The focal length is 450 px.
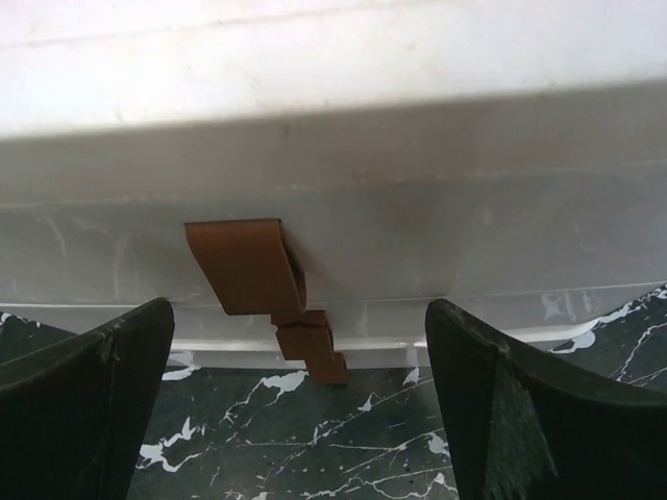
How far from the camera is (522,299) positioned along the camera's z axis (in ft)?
0.51

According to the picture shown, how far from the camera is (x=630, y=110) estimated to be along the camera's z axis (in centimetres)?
6.6

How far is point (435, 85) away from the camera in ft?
0.21

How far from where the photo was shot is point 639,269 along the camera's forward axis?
0.13 m

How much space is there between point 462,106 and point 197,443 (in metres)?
0.28

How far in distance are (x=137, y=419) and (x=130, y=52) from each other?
0.301 ft

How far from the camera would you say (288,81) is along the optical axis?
6.6 cm

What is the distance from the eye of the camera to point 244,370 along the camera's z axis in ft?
0.96

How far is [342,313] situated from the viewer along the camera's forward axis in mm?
164

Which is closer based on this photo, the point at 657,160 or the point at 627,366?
the point at 657,160

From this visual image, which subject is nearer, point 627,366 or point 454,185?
point 454,185

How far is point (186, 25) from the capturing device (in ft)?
0.23

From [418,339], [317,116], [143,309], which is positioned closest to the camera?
[317,116]

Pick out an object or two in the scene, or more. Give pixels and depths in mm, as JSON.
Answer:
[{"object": "brown knobs", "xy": [246, 266], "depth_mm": 103}]

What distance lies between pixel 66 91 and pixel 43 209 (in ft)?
0.10

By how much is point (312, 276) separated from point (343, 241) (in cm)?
2.5

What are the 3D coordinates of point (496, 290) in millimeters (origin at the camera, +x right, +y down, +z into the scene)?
(51, 13, 143)

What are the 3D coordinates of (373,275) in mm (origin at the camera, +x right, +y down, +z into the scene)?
(11, 7, 128)
